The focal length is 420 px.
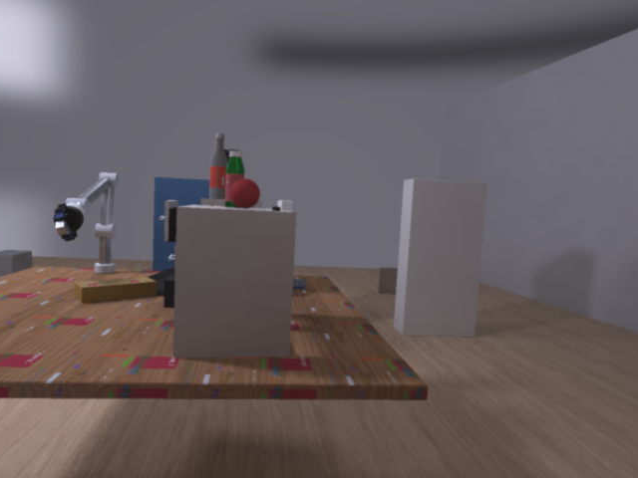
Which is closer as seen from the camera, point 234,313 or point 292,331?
point 234,313

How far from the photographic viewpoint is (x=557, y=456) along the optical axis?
1.654 meters

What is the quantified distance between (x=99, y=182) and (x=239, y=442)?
43.39 inches

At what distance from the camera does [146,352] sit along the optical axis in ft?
2.650

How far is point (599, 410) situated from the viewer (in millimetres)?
2076

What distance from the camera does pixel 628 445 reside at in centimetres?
177.5

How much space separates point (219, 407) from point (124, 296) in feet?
2.812

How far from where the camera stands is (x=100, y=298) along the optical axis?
116.1cm

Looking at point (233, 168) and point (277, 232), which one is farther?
point (233, 168)

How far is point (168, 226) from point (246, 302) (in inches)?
26.01

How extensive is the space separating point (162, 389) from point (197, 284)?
0.195m

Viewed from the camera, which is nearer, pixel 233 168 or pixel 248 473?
pixel 233 168

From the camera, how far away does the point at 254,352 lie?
2.695 feet

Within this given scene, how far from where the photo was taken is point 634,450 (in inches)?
68.50

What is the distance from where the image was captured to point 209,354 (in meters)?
0.803

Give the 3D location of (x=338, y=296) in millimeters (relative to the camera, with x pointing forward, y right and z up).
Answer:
(1422, 61, -192)

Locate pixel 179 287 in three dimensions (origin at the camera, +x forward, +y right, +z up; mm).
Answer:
(780, -262, -91)

